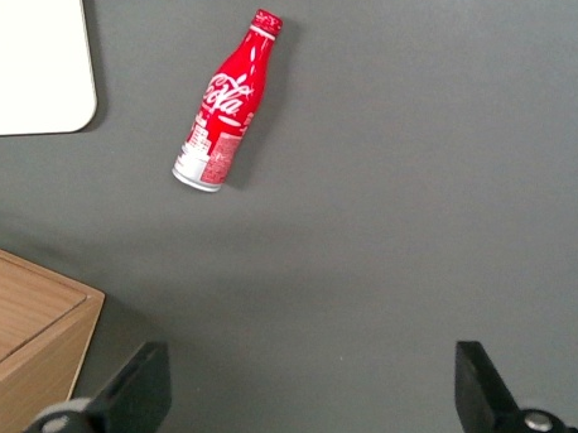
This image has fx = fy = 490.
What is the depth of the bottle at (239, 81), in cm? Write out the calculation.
Physical size ≈ 18.5 cm
Opposite edges: (192, 186), (270, 14)
Size in pixels = sqrt((270 - 192)^2 + (186 - 14)^2) = 189 px
Depth = focal length * physical size / size in pixels = 490 * 18.5 / 189 = 48.0 cm
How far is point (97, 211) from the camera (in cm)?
54.9
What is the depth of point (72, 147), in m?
0.535
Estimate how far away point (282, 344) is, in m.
0.571
